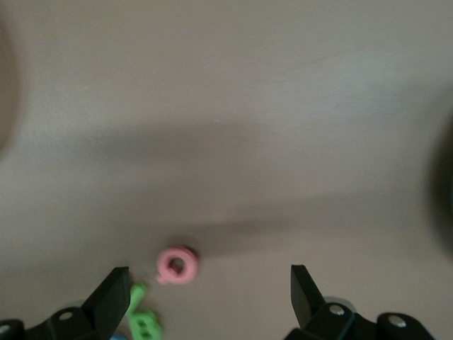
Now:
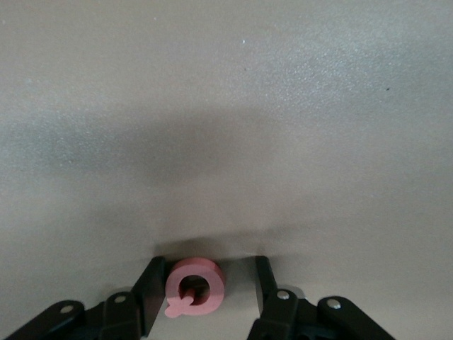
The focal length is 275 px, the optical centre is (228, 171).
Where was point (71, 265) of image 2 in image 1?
[103, 245]
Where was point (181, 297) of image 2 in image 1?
[168, 271]
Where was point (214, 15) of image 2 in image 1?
[199, 105]
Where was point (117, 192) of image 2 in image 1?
[136, 202]
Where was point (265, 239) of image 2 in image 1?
[224, 238]
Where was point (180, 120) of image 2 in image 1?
[176, 163]
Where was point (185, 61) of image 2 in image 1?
[181, 130]
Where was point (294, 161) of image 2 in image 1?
[244, 191]
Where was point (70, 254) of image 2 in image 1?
[103, 239]
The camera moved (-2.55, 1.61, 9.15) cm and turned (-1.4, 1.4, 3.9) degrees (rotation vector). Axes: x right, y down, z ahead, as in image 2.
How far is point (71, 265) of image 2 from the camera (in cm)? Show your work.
Same point in image 1: (103, 245)
Lens distortion: small
With the camera's turn undone = (103, 245) rotated by (1.4, -1.4, -3.9) degrees = (101, 247)
Shift in x = 101 − 71 = 30 px
Pixels from centre = 101 − 228 = -127 px
Depth = (focal length × move right − pixels from centre × move ahead) / shift = (275 × (-2.55) − (-127) × 9.15) / 30 = (-701.25 − (-1162.05)) / 30 = 460.8 / 30 = 15.4 cm
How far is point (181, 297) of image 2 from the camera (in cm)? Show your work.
Same point in image 1: (168, 271)
Lens distortion: small
With the camera's turn undone = (168, 271) rotated by (1.4, -1.4, -3.9) degrees = (168, 268)
Shift in y = 268 − 297 = -29 px
Pixels from centre = 268 − 171 = 97 px
Depth = (focal length × move down − pixels from centre × move ahead) / shift = (275 × 1.61 − 97 × 9.15) / (-29) = (442.75 − 887.55) / (-29) = -444.8 / (-29) = 15.3 cm
